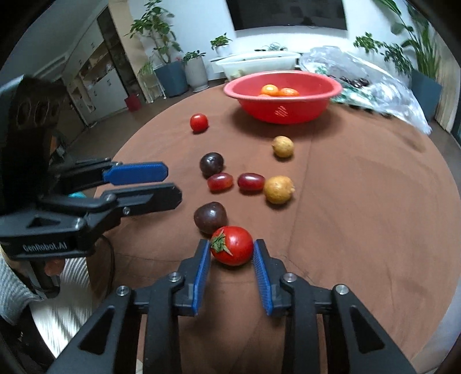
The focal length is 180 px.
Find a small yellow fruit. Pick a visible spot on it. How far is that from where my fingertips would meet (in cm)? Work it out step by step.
Where the fingertips would meet: pixel (232, 248), depth ~ 12.9 cm
Small yellow fruit: pixel (279, 188), depth ~ 14.7 cm
Forward = object depth - fingertip depth = 14.7 - 12.9 = 1.8 cm
Right of the fingertips ~ 4.0 cm
Down from the fingertips ~ -4.6 cm
Distance = sqrt(forward**2 + right**2 + down**2) = sqrt(1.8**2 + 4.0**2 + (-4.6)**2) = 6.4 cm
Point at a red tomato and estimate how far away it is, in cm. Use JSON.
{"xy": [231, 247], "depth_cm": 10.9}
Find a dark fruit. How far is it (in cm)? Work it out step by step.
Position in the image: (210, 217)
Edges: (196, 226), (224, 209)
Apparent span = sqrt((224 - 196)**2 + (226 - 209)**2) = 33 px
Physical span ~ 2.8 cm
Distance from the camera = focal length * physical span / apparent span = 180 * 2.8 / 33 = 15.3 cm
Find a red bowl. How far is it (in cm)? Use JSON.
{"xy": [316, 89], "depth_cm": 25.7}
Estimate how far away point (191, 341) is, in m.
0.10
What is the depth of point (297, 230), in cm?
14.1
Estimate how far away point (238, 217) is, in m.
0.16
